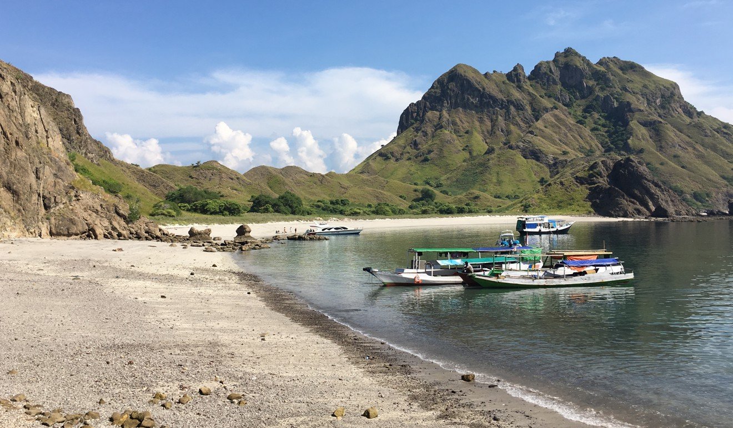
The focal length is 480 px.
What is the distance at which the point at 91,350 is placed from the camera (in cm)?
1636

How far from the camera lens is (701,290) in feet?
127

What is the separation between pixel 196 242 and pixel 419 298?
153 feet

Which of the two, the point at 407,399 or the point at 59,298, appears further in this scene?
the point at 59,298

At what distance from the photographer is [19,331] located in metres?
17.9

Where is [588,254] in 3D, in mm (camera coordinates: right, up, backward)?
(23956, -4407, -52062)

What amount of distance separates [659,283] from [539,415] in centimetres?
3615

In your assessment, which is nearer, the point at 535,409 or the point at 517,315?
the point at 535,409

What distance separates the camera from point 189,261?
48.7 metres

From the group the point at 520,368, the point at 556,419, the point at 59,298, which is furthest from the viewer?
the point at 59,298

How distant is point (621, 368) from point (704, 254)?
192 ft

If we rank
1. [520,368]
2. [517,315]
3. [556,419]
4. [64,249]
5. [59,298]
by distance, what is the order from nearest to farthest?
[556,419] < [520,368] < [59,298] < [517,315] < [64,249]

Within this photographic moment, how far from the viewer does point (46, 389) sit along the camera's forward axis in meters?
12.4

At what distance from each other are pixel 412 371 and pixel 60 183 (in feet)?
186

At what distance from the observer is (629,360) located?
2012 cm

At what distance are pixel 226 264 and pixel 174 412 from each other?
39946 millimetres

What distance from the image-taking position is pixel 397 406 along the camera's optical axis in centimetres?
1384

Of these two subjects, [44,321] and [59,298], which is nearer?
[44,321]

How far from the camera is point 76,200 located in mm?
59750

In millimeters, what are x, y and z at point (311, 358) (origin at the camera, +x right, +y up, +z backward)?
(-2070, -5476, -18250)

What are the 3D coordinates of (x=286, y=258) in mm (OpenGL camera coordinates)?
(-10454, -5752, -62812)

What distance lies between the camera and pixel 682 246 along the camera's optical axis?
77.8m

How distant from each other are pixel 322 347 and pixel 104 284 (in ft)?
59.2
